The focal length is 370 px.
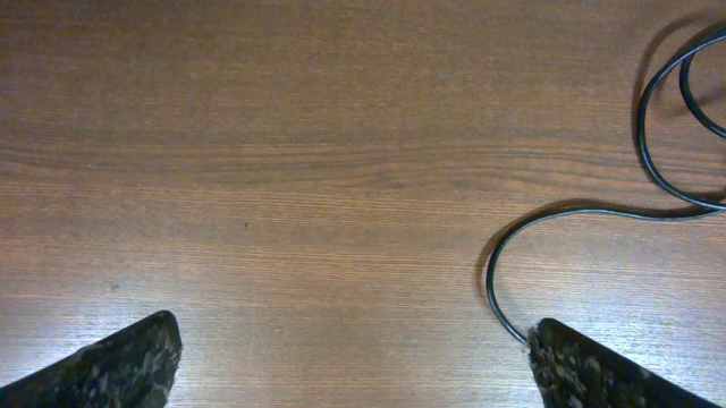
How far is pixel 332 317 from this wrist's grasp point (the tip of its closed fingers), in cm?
22.3

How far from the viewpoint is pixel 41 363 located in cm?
30.8

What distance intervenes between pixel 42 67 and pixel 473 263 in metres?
0.388

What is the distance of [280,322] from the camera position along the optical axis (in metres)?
0.308

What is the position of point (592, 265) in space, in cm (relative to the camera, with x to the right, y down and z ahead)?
(19.3, 5.2, 30.8)

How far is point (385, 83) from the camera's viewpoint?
0.984 ft

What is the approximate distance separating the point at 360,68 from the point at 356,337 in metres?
0.222

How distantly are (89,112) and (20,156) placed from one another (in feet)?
0.220

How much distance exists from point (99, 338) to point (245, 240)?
0.150 m

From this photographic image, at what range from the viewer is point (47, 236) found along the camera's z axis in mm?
303

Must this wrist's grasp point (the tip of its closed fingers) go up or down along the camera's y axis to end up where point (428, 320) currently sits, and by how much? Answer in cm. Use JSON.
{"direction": "down", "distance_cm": 6.3}

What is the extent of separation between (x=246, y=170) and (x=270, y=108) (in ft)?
0.179

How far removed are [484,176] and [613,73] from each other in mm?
136

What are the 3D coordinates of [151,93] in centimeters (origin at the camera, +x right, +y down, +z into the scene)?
(-17.3, -9.1, 29.8)

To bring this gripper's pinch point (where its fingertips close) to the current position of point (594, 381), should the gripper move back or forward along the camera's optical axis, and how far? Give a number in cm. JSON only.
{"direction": "back", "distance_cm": 2.2}

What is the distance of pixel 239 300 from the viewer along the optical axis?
0.307 metres

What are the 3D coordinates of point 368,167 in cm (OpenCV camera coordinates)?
(0.4, -3.1, 30.3)

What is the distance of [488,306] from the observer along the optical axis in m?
0.309

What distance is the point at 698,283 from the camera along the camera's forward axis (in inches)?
12.16

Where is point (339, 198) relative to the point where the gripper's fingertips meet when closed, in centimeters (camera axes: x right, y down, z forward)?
(-1.9, -3.8, 20.8)

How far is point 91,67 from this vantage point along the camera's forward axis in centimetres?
29.7

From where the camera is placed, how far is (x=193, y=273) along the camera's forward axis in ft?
1.002
